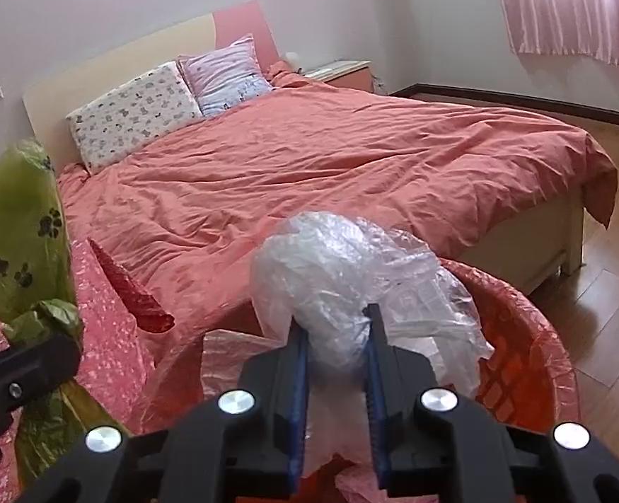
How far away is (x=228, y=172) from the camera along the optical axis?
139.5 centimetres

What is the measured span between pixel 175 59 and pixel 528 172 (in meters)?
2.01

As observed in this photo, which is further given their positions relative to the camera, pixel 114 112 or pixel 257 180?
pixel 114 112

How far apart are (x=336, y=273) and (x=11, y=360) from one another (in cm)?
11.5

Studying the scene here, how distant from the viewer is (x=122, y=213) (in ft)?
4.47

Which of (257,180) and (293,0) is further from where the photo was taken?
(293,0)

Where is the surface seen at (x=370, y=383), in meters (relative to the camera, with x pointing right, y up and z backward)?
(0.013, -0.029, -0.093)

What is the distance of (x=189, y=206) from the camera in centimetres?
124.0

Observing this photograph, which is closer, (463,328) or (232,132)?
(463,328)

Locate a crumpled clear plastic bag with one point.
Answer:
(339, 274)

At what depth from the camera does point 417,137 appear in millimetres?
1150

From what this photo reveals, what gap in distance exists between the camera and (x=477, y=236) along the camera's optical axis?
0.81 meters

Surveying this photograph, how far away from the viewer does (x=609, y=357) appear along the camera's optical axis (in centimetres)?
88.7

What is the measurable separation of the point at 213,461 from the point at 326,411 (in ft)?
0.17

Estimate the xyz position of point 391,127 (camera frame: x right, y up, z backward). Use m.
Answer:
(0.251, 0.379, -1.285)

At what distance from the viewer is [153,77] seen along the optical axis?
207.3 centimetres

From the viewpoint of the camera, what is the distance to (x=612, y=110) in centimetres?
182.7

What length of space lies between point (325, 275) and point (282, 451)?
0.05 meters
